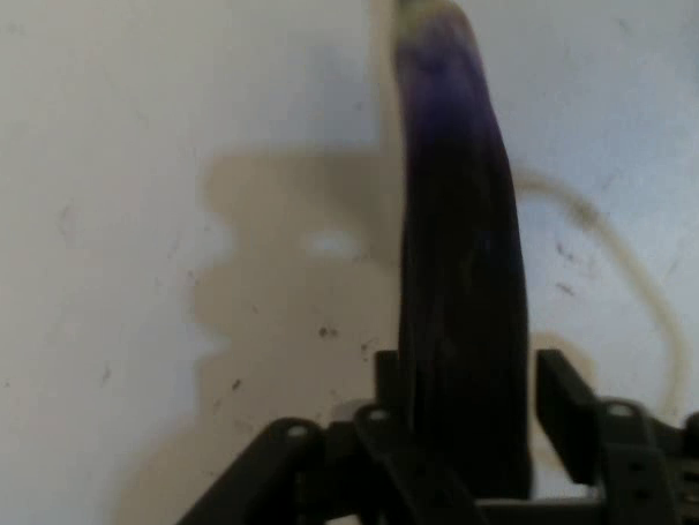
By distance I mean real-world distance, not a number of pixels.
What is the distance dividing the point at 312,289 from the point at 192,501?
0.324ft

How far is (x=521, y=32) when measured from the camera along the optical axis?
24.8 centimetres

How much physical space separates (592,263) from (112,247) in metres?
0.181

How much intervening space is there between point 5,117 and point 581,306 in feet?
0.758

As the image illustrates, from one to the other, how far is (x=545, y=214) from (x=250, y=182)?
0.357 ft

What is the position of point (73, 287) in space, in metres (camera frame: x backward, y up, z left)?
(-0.277, -0.010, 0.109)

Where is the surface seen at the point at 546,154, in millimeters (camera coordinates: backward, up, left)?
(-249, 38, -70)

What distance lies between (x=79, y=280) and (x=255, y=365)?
0.256 ft

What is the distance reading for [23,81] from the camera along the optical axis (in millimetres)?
273

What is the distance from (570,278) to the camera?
25.1 cm

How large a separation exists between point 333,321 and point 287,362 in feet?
0.080

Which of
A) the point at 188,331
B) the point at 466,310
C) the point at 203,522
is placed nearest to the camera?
the point at 203,522

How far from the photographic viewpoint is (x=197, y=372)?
0.273m

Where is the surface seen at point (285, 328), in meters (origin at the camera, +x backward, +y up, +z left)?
(-0.267, -0.025, 0.025)

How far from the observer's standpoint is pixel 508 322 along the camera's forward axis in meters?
0.161

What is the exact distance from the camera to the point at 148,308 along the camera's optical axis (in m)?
0.274

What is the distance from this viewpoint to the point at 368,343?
26.3 centimetres

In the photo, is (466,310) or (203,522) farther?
(466,310)

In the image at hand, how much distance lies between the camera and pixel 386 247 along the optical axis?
259mm

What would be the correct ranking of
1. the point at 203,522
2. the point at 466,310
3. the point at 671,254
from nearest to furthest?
the point at 203,522, the point at 466,310, the point at 671,254

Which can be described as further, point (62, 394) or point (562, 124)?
point (62, 394)

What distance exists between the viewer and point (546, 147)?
24.9 centimetres
